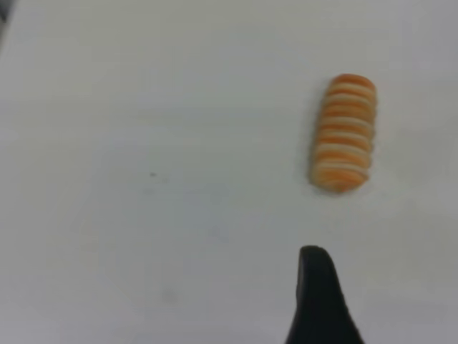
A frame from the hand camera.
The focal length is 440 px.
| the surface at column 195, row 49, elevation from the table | 0.0 cm |
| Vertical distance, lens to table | 43.9 cm |
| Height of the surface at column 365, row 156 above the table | 3.7 cm |
